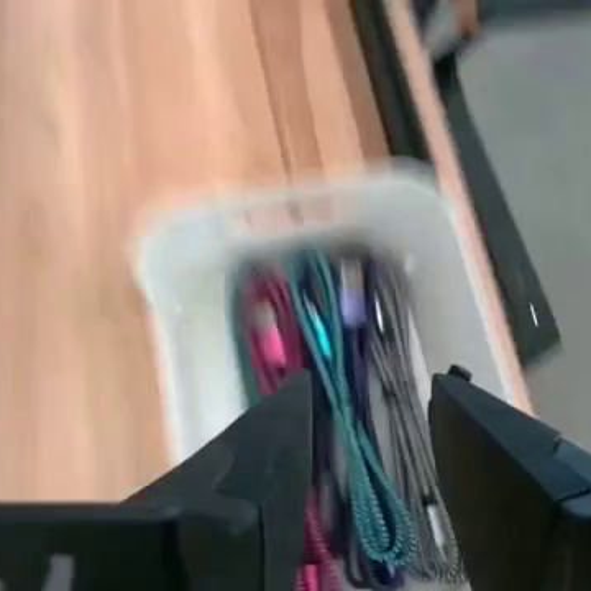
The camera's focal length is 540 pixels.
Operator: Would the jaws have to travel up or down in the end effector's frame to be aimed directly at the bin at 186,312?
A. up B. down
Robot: B
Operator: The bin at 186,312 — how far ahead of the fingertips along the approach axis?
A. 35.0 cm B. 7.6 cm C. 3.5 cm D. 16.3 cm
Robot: D
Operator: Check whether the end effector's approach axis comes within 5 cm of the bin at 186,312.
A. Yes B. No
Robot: B
